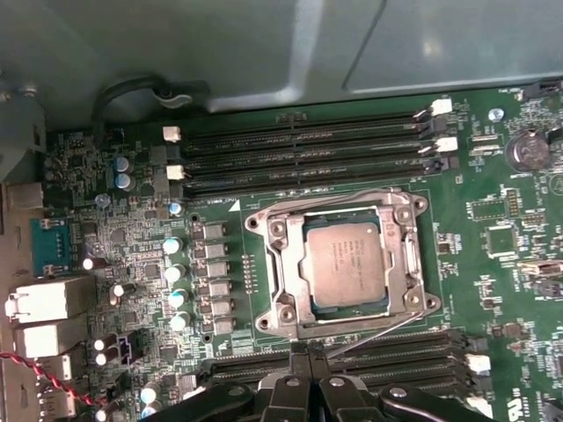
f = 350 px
How much distance separates the camera from the cpu cover at (281, 255)? Measure in cm. Digits only. 18.8
Guess how far the surface at (287, 310) is from the lens. Measure in cm. Digits only. 18.5
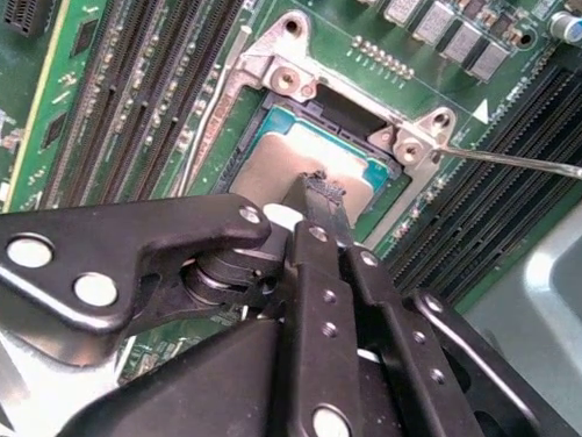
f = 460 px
How much distance separates the camera from the surface at (2, 71)? Measure in cm. Digits only. 13.9
Guess how far the surface at (478, 258) is from the lens. Measure in cm. Digits only. 17.7
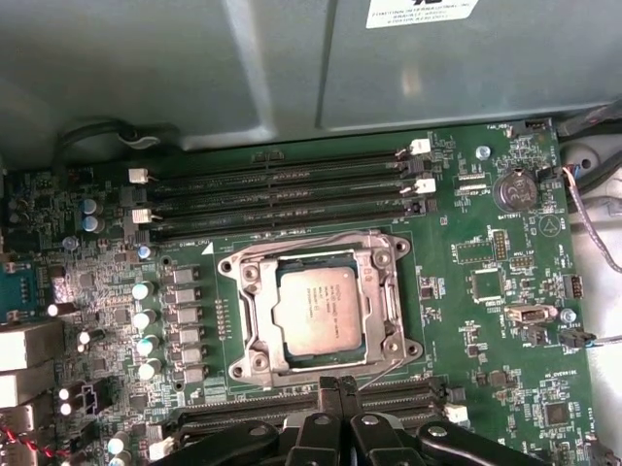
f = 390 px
How much distance separates the camera from the dull silver-grey square cpu at (318, 307)? Measure in cm. Digits only. 19.8
Guess how far the surface at (273, 18) is from the lens. Measure in cm. Digits only. 10.4
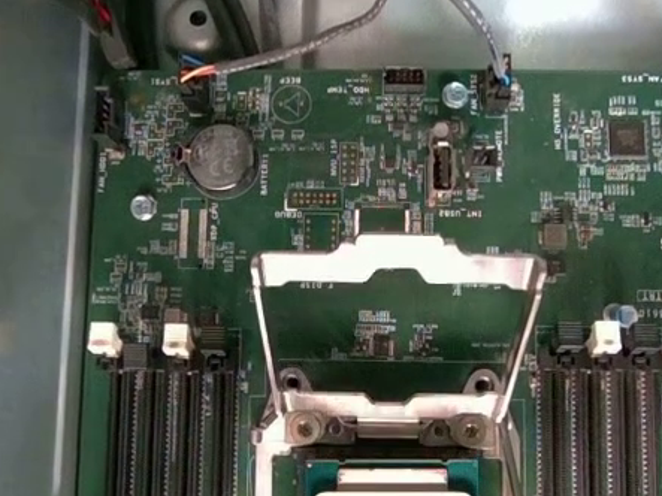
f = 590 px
How much distance separates the camera from the surface at (507, 495)? Measure in cm. Digits only. 16.1
Guess how far the green motherboard at (591, 224) is from the lens. Measure in cm. Digits only. 17.4
